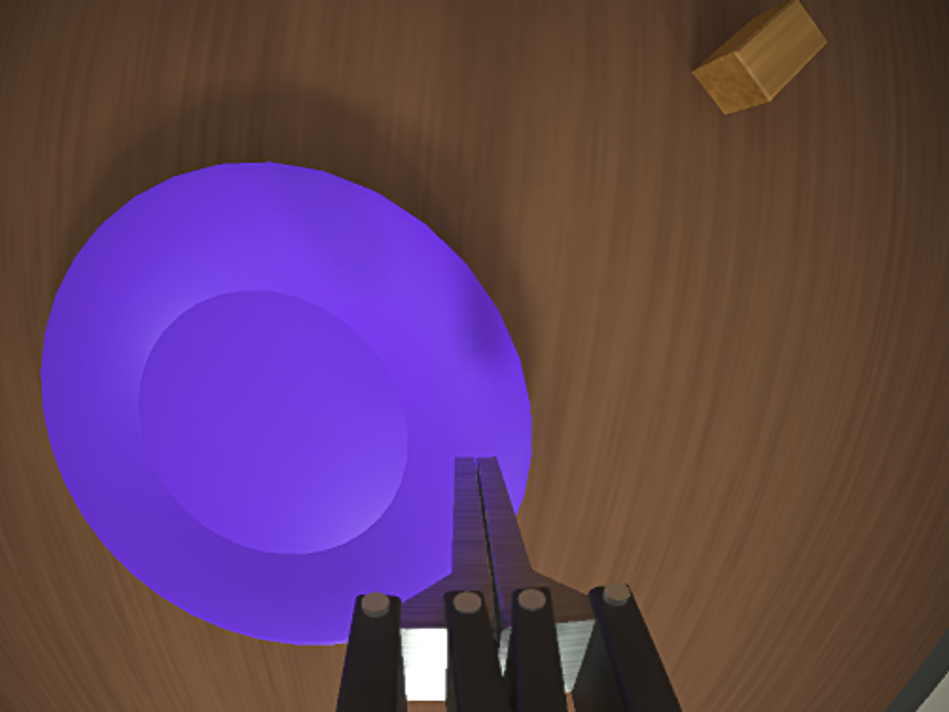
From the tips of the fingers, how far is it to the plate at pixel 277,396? about 78 millimeters
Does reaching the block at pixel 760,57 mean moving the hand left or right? right
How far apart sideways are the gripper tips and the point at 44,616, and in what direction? left by 264 millimeters
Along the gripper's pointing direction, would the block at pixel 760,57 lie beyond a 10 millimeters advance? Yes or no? yes
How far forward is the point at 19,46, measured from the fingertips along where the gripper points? about 49 millimeters
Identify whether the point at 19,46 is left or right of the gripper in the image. left
